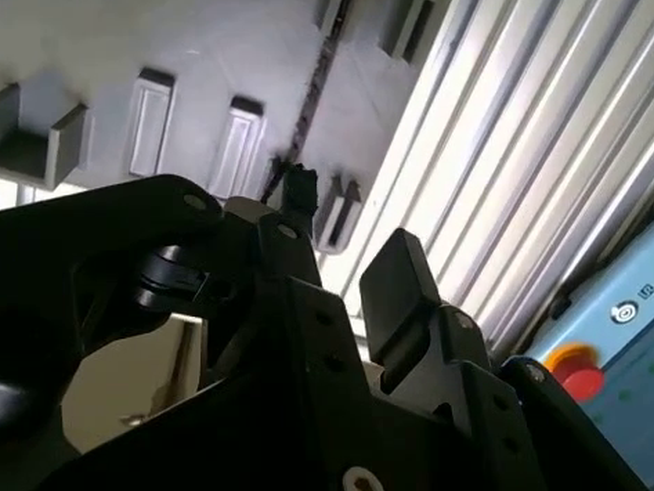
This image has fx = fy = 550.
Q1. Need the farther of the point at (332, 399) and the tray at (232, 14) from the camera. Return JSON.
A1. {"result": "tray at (232, 14)"}

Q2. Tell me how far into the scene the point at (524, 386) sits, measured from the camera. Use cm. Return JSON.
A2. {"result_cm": 11}

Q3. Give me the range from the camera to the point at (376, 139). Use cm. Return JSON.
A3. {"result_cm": 30}

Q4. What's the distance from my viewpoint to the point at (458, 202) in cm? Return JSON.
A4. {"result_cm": 33}

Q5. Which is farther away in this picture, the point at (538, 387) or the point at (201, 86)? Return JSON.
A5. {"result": "point at (201, 86)"}

